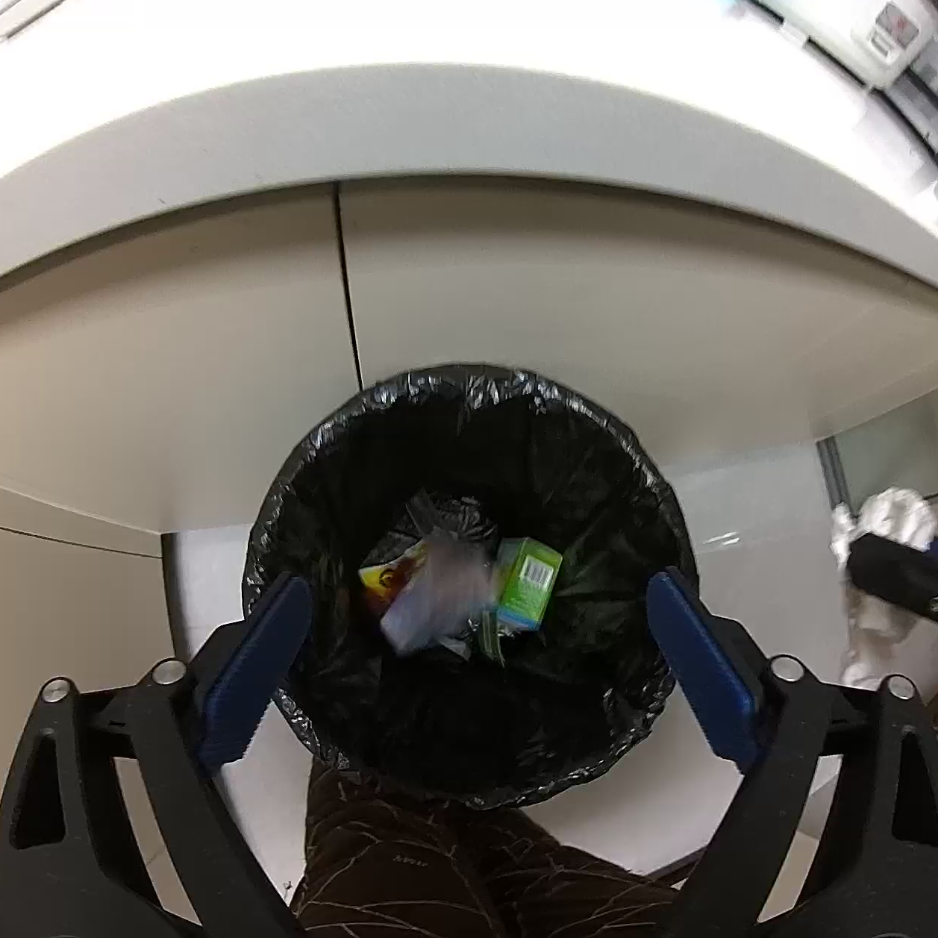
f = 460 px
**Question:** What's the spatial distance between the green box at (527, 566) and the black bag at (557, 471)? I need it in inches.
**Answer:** 5 in.

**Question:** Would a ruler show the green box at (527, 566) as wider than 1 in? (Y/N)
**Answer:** Y.

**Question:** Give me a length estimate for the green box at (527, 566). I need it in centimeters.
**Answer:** 8 cm.

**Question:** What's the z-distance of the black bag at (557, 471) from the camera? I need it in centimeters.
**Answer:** 36 cm.

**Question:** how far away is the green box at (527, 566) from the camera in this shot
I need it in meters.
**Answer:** 0.43 m.

